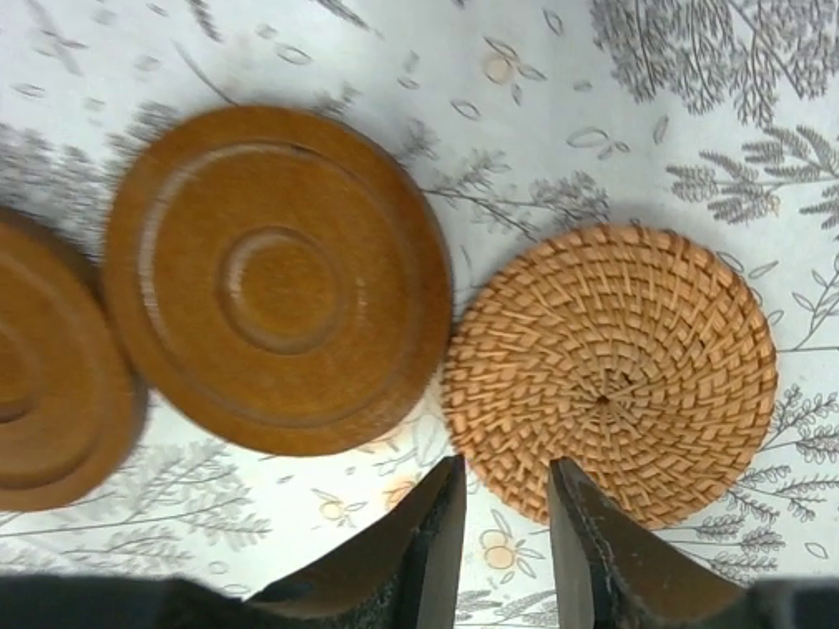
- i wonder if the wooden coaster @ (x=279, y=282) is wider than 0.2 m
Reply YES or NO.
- NO
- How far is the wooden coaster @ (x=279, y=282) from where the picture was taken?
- About 0.200 m from the camera.
